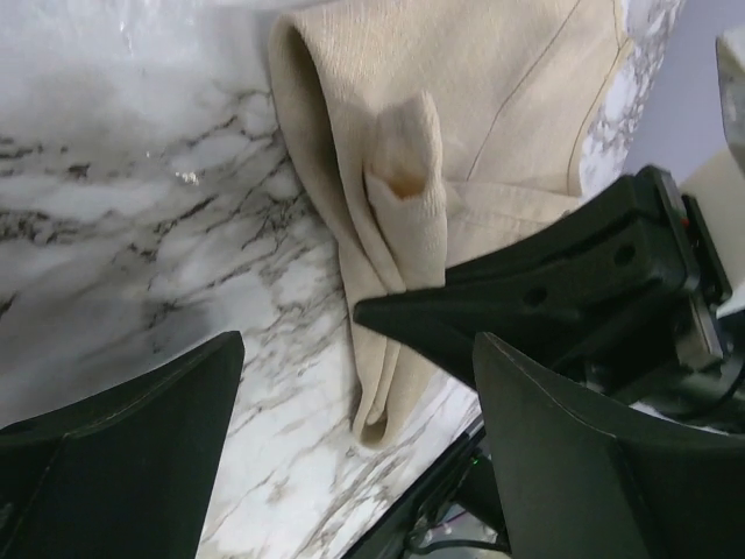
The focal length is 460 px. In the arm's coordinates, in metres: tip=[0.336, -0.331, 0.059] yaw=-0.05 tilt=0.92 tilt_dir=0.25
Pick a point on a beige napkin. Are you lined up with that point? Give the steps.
Beige napkin: pixel (461, 133)
Where the gripper would land if lowered straight down: (270, 293)
Offset right in the image ≈ 0.123 m
Offset up in the image ≈ 0.029 m
Image right, in the arm's axes = (cos(yaw), sin(yaw)) = (cos(-0.05), sin(-0.05)) = (0.999, -0.050)
Image up, in the arm's axes = (-sin(yaw), cos(yaw)) = (0.050, 0.999)
Move = offset right × image right + offset up × image up = 0.123 × (0.999, -0.050) + 0.029 × (0.050, 0.999) = (0.124, 0.023) m
Goal = tip + move = (0.336, -0.331) + (0.124, 0.023) = (0.460, -0.308) m
Length of the move = √(0.124² + 0.023²) = 0.126 m
Lined up (within 0.02 m)? 0.126 ≥ 0.02, so no
